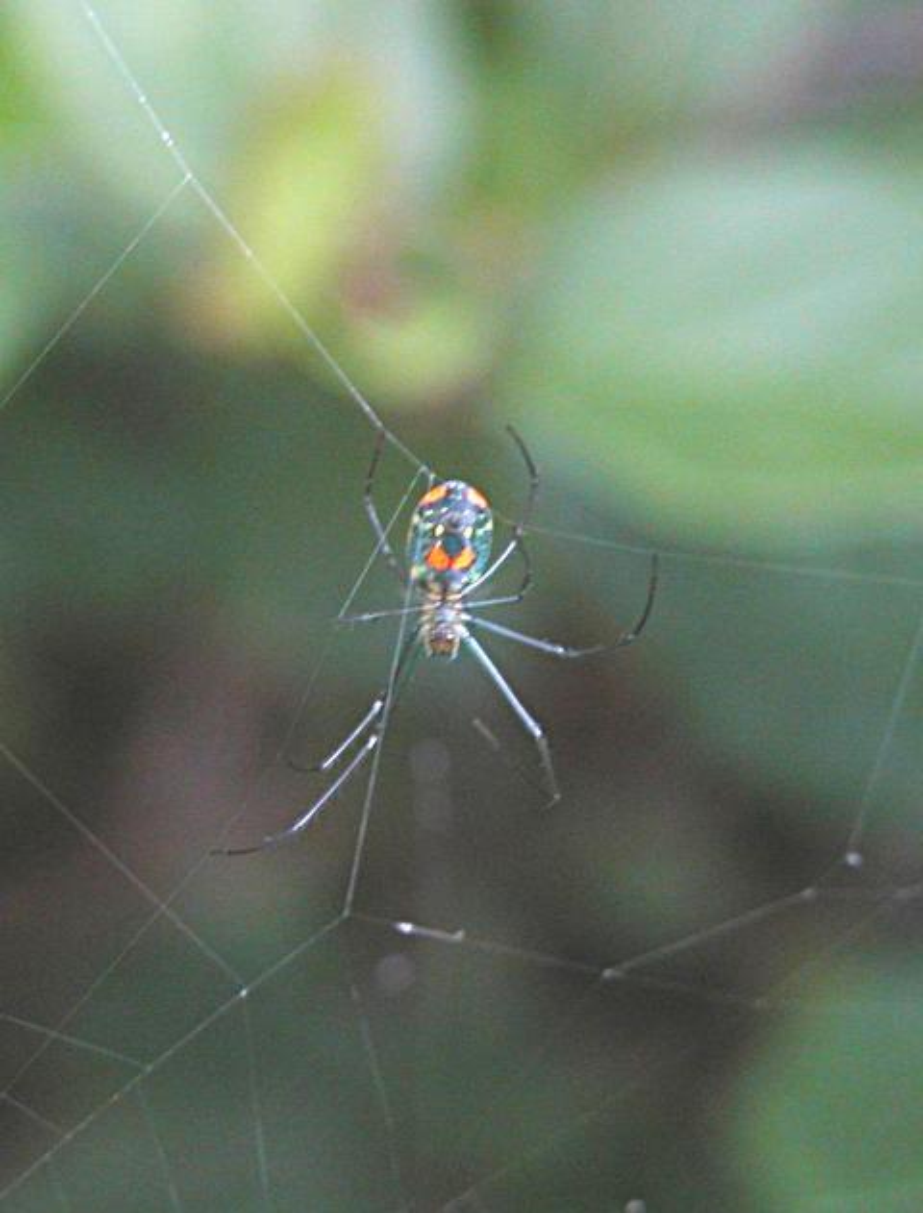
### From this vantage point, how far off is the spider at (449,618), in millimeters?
89 millimeters

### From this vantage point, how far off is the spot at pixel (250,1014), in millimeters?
87 millimeters

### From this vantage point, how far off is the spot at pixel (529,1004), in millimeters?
88 millimeters

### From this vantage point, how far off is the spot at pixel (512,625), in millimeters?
89 millimeters

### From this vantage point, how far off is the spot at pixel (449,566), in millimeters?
85 millimeters

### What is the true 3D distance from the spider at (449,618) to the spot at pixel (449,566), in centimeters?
0.4 centimeters

